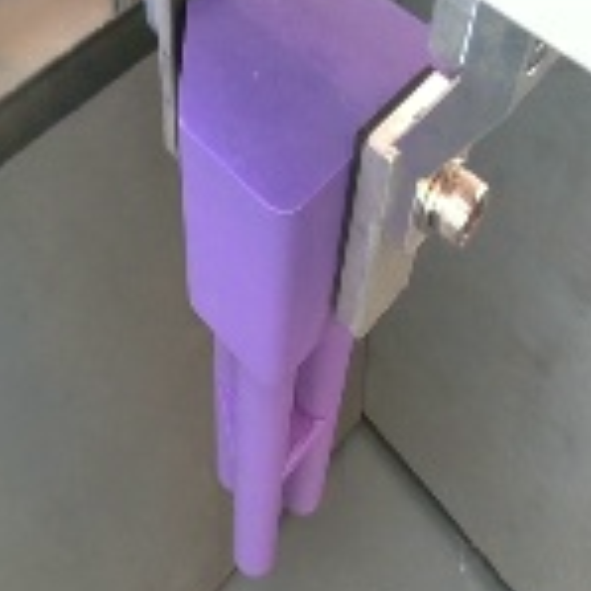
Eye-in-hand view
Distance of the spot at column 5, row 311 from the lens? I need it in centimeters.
around 27.5 centimeters
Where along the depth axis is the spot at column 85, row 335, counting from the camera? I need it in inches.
around 11.6 inches
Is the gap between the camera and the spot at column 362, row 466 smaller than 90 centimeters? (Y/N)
Y
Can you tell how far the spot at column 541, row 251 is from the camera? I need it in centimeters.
around 35.2 centimeters
